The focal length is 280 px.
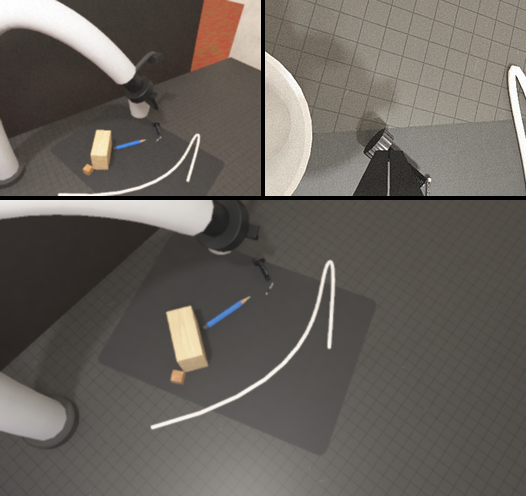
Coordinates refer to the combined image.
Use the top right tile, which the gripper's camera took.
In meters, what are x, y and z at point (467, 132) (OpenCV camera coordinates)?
(0.062, 0.030, 0.245)

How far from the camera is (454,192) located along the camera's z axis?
0.24 meters

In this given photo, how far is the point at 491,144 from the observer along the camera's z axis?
25.1 centimetres

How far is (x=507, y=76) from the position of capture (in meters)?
0.26

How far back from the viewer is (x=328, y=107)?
0.706 ft

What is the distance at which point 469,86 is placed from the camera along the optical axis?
247mm

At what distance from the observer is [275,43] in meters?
0.21

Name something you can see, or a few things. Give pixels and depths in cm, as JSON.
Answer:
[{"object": "bolt", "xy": [384, 144], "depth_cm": 20.1}]

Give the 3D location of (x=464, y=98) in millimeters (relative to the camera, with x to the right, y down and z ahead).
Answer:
(60, 1, 246)

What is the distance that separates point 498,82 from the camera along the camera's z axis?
25.5 centimetres

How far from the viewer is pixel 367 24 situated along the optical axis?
8.84 inches
